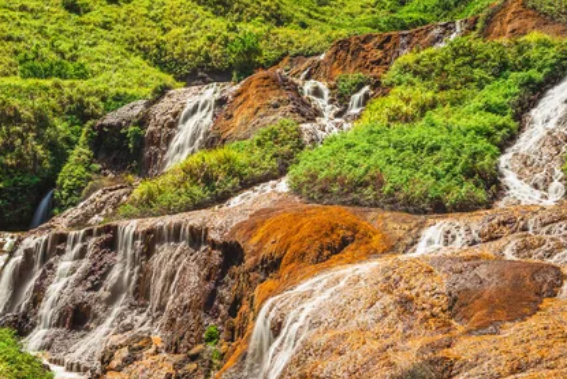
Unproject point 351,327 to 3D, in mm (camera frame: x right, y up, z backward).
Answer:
(1120, -2264, -8618)

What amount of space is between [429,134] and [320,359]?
39.9 ft

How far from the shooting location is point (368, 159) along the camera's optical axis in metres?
18.1

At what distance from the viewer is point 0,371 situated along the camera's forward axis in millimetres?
9666

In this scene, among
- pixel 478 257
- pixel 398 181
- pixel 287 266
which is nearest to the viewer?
pixel 478 257

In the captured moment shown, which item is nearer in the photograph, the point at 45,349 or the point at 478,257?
the point at 478,257

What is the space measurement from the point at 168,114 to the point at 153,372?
19884 mm

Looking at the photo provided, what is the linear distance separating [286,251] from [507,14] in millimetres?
20709

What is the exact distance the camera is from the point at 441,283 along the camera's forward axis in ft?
29.9

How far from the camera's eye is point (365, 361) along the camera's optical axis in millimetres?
7334

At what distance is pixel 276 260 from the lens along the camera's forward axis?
1297cm

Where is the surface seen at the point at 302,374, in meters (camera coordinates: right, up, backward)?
(0.29, -2.79, -7.94)

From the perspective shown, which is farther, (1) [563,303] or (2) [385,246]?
(2) [385,246]

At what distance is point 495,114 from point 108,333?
51.3 feet

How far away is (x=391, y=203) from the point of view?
1586cm

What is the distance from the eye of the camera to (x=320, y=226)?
1338 centimetres

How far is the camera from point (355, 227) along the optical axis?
13.5 metres

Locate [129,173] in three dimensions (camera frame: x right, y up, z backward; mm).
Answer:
(-9017, 959, -30414)

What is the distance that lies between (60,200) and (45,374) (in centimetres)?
1922

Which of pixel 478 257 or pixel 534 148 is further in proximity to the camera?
pixel 534 148

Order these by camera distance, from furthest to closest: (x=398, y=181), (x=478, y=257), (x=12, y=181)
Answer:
1. (x=12, y=181)
2. (x=398, y=181)
3. (x=478, y=257)

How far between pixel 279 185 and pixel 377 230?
7.26 metres

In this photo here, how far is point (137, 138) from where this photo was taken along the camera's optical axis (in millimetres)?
30330
